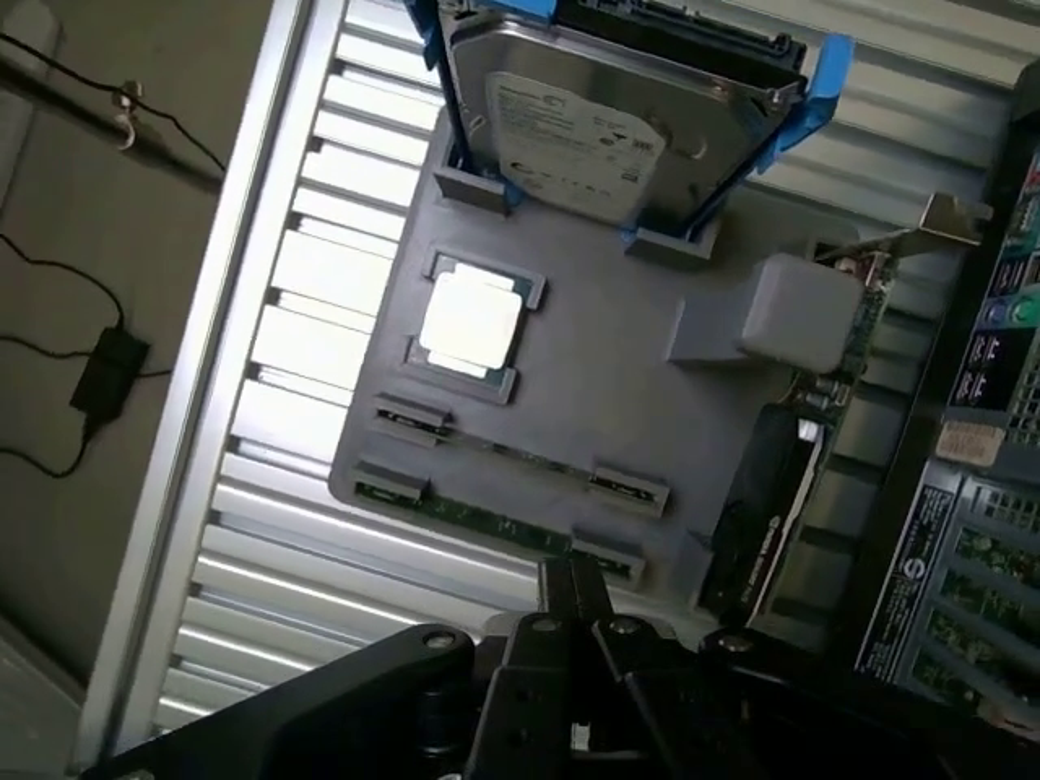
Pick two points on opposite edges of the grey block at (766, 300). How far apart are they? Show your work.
Real size: about 2.9 cm
Opposite edges: (762, 359), (769, 257)
Apparent size = sqrt((769 - 762)^2 + (359 - 257)^2) = 102 px
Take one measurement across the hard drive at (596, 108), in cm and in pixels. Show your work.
Real size: about 10.5 cm
Opposite edges: (452, 88), (777, 135)
Apparent size = sqrt((777 - 452)^2 + (135 - 88)^2) = 328 px
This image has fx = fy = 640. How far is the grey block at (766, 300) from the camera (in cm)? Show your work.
Distance from the camera = focal length * real size / apparent size = 640 * 2.9 / 102 = 18.2 cm
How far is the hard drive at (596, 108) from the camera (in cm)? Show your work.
Distance from the camera = focal length * real size / apparent size = 640 * 10.5 / 328 = 20.5 cm
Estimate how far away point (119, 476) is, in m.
1.21
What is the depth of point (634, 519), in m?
0.32
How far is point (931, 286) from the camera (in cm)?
31.7
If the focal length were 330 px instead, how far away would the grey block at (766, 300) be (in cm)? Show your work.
Distance from the camera = focal length * real size / apparent size = 330 * 2.9 / 102 = 9.4 cm
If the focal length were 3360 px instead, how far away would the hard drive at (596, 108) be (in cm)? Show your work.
Distance from the camera = focal length * real size / apparent size = 3360 * 10.5 / 328 = 107.6 cm
